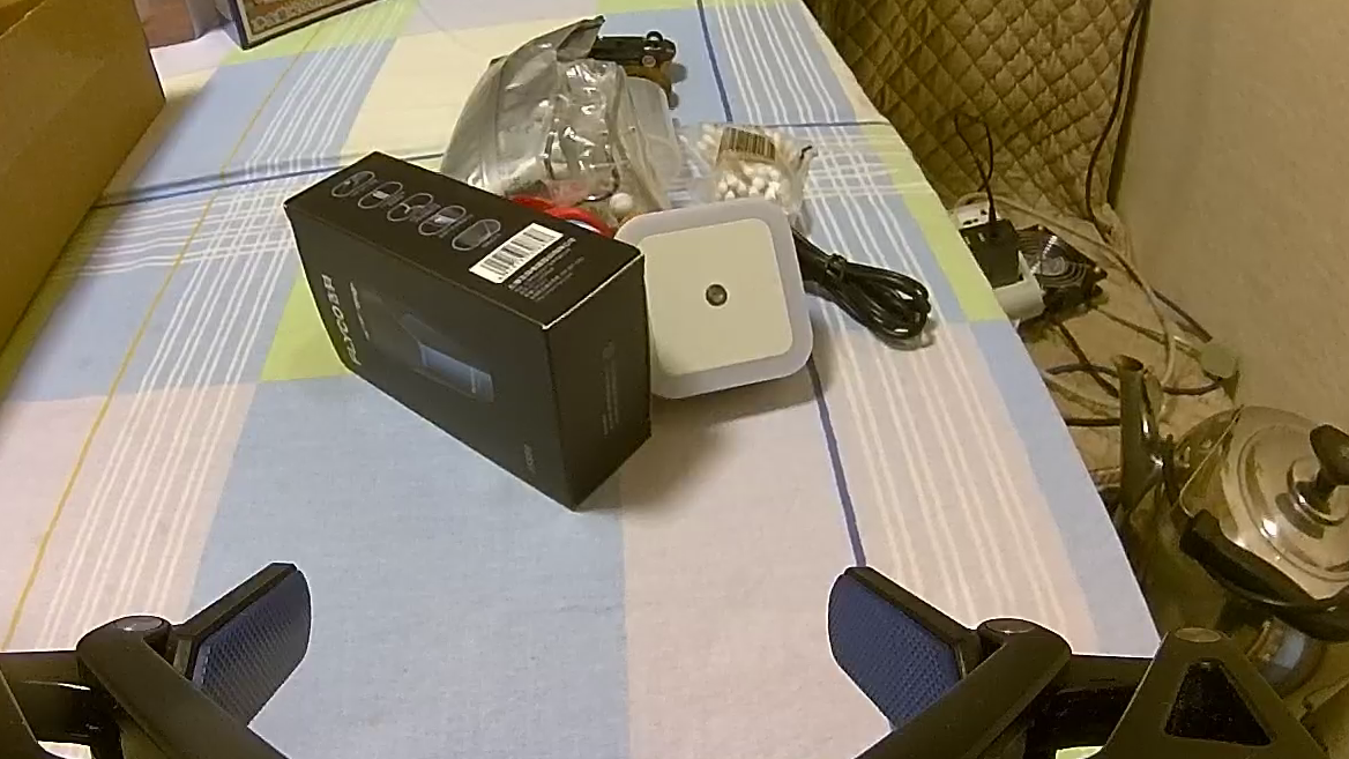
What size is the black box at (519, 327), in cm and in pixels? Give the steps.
Physical span ≈ 14.5 cm
Opposite edges: (298, 194), (648, 405)
Span in the image = √((648 − 298)² + (405 − 194)²) = 409 px
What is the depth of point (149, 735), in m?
0.066
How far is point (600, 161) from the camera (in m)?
0.333
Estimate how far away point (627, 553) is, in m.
0.271
